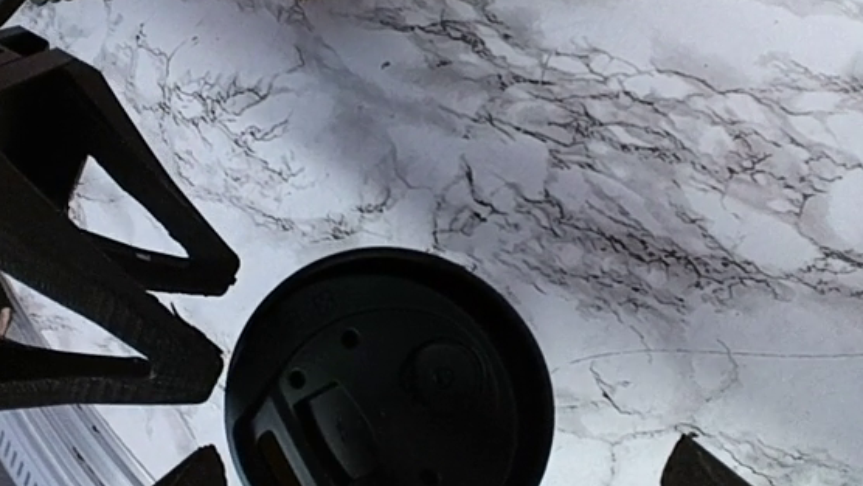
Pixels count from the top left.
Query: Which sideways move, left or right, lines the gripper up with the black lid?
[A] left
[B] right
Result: A
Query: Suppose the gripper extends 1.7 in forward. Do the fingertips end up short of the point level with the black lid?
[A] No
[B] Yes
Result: A
